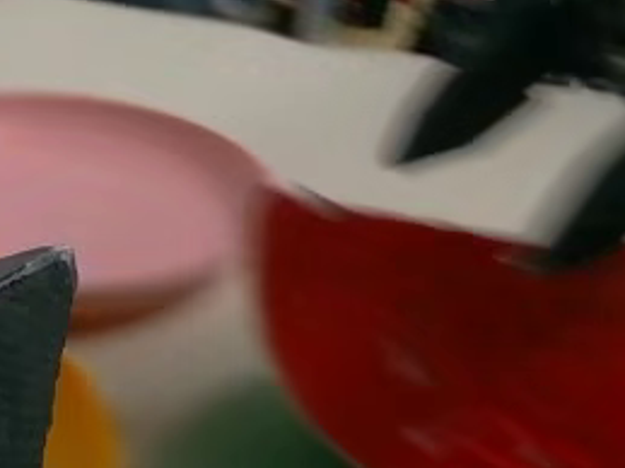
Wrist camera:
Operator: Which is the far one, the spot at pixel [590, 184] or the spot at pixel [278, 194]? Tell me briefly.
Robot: Looks like the spot at pixel [278, 194].
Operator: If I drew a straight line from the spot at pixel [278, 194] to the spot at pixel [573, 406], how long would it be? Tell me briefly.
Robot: 0.103 metres
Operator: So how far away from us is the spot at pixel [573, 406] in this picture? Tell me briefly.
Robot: Roughly 0.270 metres.
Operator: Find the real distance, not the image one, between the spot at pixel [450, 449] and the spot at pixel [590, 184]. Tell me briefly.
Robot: They're about 0.091 metres apart.
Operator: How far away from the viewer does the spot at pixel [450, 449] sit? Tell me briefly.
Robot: Maybe 0.273 metres.
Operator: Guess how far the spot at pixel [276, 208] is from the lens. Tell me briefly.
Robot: About 0.275 metres.
